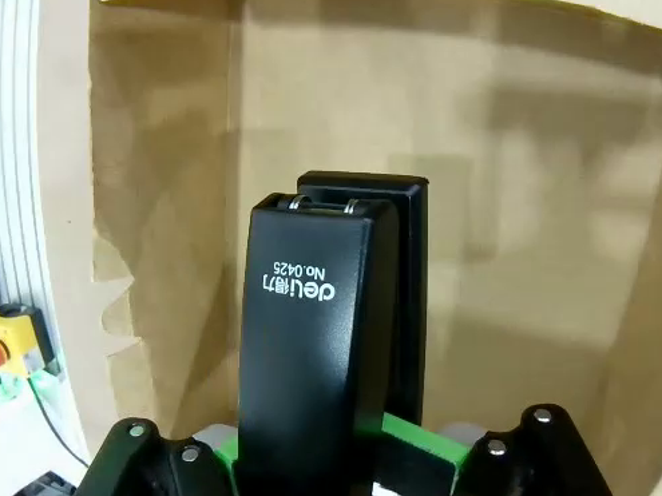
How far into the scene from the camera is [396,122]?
0.18 metres

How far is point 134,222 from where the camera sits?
0.526 feet

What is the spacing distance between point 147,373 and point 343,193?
122mm

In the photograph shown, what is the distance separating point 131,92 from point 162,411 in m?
0.14

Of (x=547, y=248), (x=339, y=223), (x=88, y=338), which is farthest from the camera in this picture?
(x=88, y=338)

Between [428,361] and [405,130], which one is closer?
[405,130]

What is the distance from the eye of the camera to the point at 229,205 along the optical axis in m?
0.22

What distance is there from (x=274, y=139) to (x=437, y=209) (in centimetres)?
7.6

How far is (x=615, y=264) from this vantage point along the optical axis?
0.17 m

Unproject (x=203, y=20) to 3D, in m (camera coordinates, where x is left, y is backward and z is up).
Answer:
(0.050, -0.171, 0.089)

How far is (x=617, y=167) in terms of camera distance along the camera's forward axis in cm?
16.0

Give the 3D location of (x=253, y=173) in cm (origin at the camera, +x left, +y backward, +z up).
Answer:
(3.5, -21.4, 3.4)

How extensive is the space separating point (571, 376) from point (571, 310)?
32 millimetres

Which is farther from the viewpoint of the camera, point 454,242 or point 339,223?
point 454,242

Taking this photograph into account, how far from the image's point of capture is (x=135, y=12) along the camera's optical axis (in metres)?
0.14

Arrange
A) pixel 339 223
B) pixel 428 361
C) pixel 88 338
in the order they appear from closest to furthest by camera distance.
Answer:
pixel 339 223 < pixel 428 361 < pixel 88 338

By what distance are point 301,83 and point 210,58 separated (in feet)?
0.13

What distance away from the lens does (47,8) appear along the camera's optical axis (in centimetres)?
22.8

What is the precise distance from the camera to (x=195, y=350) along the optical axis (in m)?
0.22

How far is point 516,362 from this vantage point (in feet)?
0.65

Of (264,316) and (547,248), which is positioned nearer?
(264,316)

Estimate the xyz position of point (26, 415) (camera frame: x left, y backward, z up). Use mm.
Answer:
(419, -547, -230)

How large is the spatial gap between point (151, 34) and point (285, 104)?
0.226 ft
